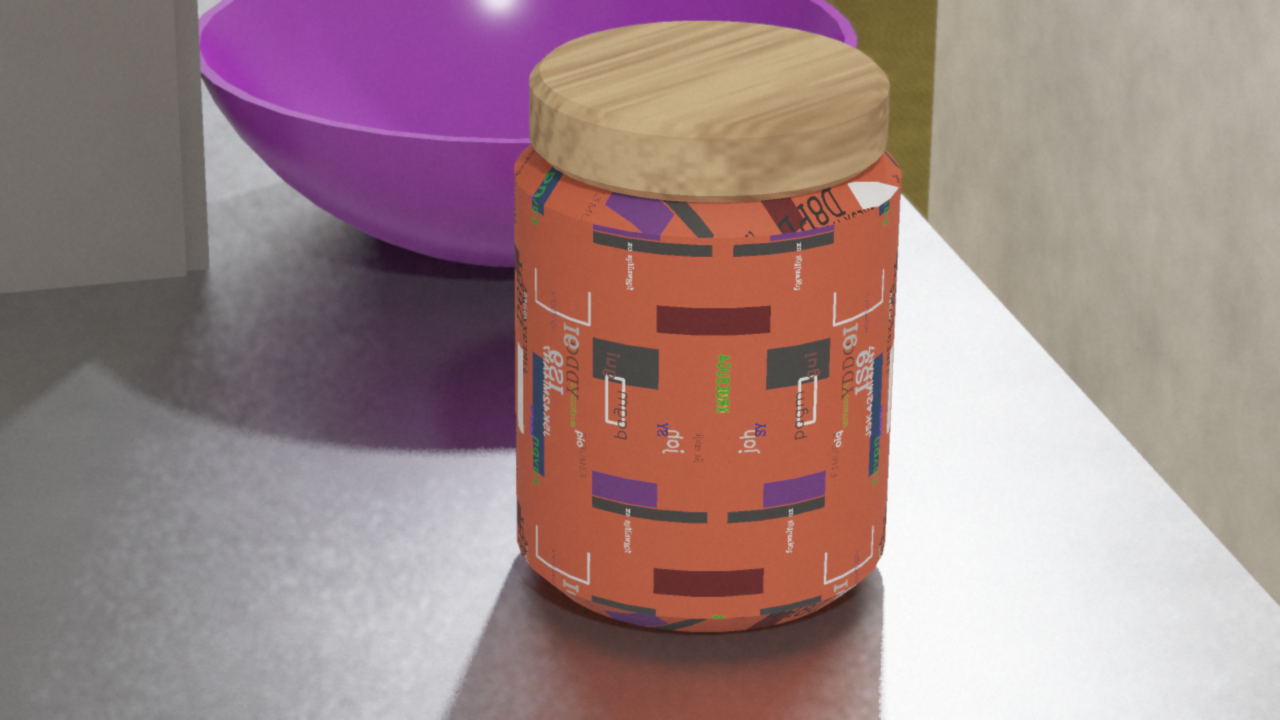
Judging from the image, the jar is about 12.0 centimeters long.
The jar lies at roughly 59.3 centimeters from the camera.
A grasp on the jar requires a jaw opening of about 7.3 centimeters.
